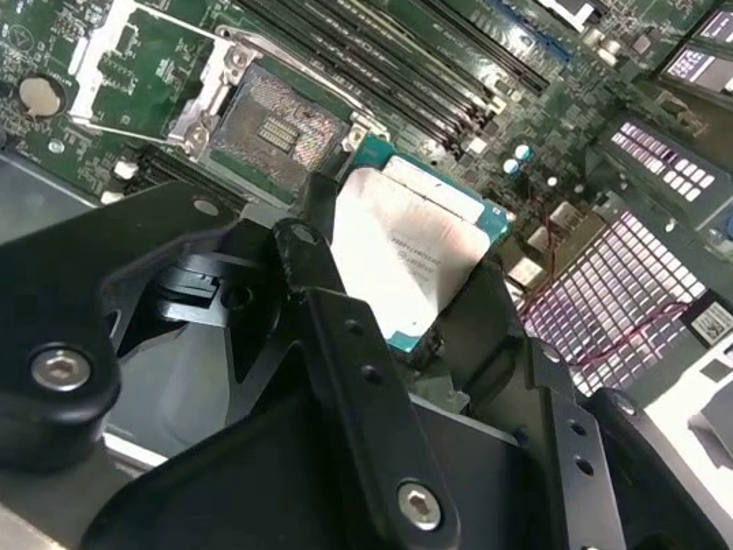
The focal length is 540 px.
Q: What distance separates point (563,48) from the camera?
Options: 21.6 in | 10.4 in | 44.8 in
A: 10.4 in
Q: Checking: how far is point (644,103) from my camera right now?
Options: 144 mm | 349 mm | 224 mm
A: 224 mm
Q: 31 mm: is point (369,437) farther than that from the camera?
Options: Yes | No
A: Yes
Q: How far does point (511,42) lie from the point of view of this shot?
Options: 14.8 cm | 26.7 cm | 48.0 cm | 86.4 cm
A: 26.7 cm
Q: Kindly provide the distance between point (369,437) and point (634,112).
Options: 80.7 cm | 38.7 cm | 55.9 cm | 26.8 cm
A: 26.8 cm
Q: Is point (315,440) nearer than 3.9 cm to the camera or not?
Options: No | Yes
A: No
